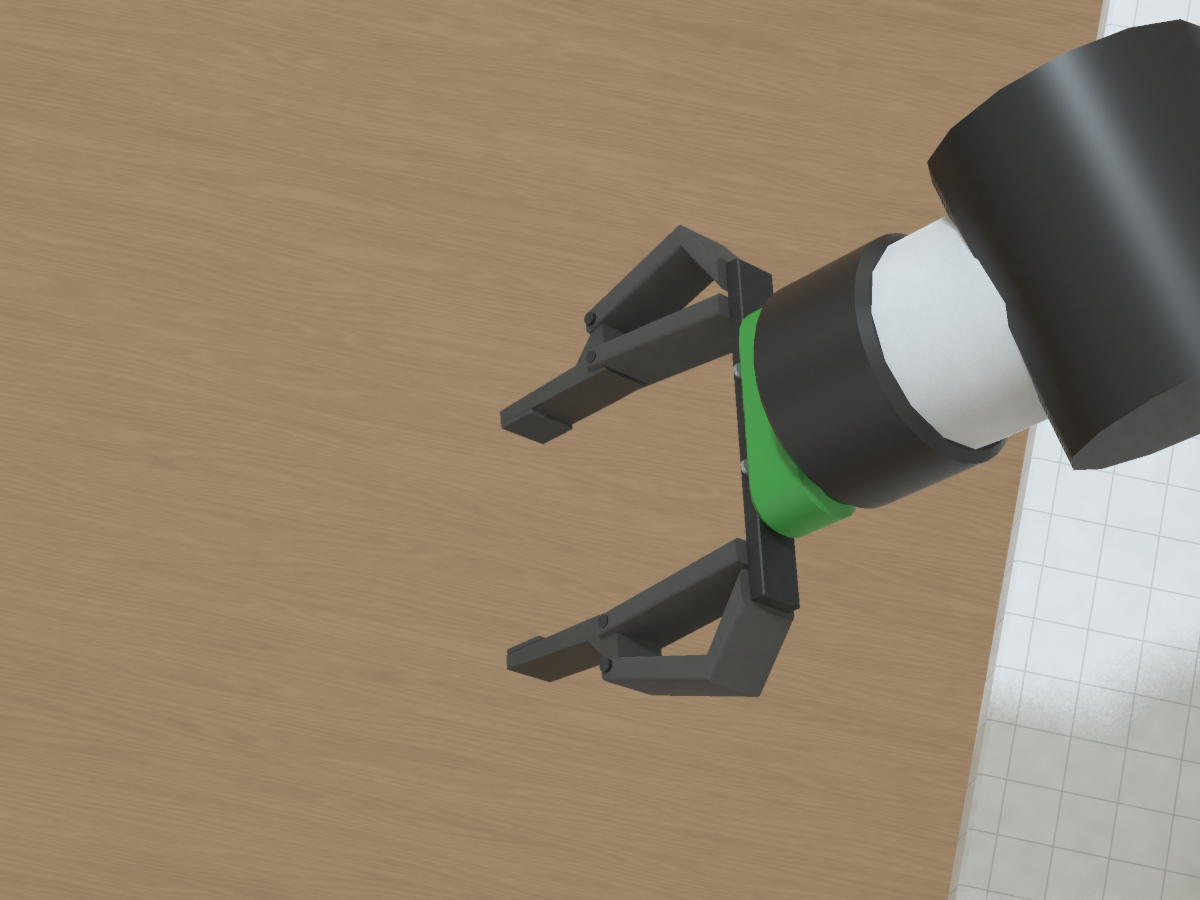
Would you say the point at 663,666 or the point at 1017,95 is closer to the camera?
the point at 1017,95

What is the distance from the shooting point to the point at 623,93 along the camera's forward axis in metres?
1.850

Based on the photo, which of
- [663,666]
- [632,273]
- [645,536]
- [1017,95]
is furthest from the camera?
[645,536]

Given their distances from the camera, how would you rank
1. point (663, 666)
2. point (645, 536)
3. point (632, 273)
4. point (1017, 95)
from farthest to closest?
point (645, 536)
point (632, 273)
point (663, 666)
point (1017, 95)

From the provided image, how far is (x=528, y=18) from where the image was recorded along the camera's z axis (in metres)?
1.868

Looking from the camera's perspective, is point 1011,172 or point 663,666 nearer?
point 1011,172

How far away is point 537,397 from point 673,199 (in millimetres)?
1000

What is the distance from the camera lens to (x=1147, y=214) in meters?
0.636

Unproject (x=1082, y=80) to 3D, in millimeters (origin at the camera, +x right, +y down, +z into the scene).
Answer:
(129, -98, 647)

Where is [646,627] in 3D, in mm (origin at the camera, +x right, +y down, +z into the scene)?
(15, 57, 778)

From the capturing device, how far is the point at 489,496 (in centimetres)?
176.2

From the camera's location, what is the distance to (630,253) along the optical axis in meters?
1.814

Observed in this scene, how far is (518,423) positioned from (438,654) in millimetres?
898

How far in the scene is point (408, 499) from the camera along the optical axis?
5.780 feet

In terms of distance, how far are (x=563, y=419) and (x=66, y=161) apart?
42.50 inches

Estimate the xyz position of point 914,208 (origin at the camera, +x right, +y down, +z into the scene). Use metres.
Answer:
(0.236, -0.181, 1.822)

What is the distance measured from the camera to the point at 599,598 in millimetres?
1741

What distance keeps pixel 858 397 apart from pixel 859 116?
1173mm

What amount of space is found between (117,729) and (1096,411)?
1.190m

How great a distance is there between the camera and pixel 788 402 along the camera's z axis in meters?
0.716

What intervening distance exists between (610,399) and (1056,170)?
23.4cm

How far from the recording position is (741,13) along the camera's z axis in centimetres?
186.8

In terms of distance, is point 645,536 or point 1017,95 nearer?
point 1017,95
